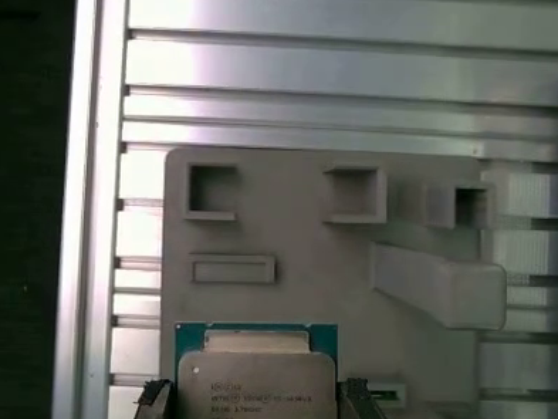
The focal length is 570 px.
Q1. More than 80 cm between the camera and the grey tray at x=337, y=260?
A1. nope

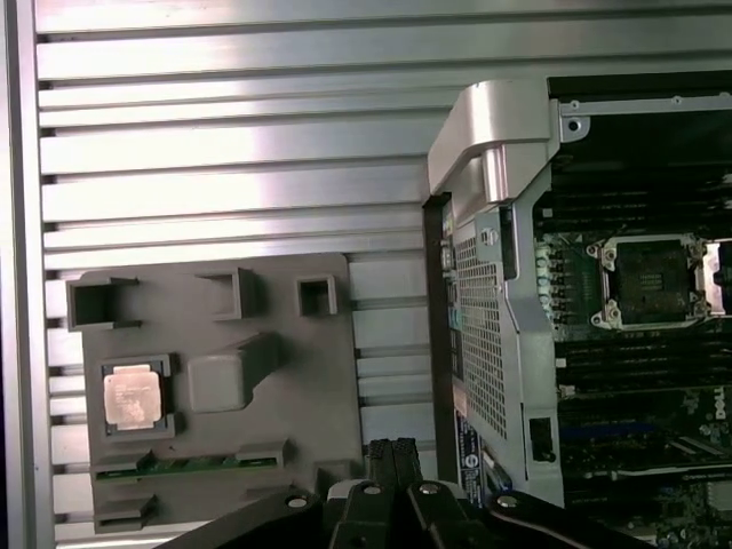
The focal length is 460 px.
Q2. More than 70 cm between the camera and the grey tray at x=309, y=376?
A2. nope

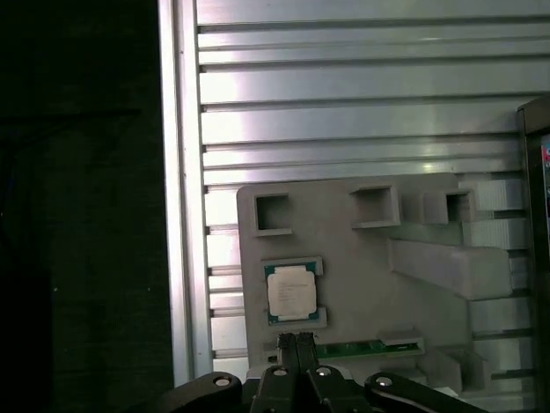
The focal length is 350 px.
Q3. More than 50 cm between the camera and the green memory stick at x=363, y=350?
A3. nope

